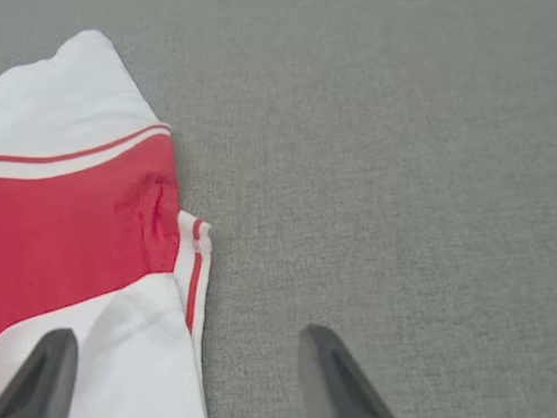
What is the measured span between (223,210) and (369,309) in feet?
0.260

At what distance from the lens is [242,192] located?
260mm

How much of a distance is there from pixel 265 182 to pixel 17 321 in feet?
0.428

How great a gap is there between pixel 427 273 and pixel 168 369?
0.347 feet

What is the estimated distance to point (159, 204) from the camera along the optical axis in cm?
25.1

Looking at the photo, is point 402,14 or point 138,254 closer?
point 138,254

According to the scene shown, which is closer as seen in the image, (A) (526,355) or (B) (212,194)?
(A) (526,355)

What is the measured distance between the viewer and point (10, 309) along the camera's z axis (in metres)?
0.237

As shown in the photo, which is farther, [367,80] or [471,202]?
[367,80]

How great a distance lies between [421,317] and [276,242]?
0.213 feet

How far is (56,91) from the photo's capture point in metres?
0.324

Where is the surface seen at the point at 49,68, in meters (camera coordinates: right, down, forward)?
(-0.144, -0.089, 0.339)

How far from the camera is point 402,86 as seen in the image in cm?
28.7

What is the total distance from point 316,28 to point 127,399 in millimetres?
230

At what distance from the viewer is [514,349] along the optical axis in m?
0.205

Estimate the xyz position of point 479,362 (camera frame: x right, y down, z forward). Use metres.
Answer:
(0.069, 0.054, 0.204)

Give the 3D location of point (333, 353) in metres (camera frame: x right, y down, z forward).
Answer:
(0.009, 0.024, 0.095)

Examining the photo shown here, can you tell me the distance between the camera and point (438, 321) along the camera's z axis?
0.214m

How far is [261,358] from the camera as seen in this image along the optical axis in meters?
0.213

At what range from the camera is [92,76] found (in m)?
0.328

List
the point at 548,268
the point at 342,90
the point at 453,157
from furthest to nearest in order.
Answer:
the point at 342,90, the point at 453,157, the point at 548,268

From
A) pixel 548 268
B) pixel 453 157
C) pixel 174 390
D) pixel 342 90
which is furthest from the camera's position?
pixel 342 90

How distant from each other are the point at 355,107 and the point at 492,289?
11.0 cm
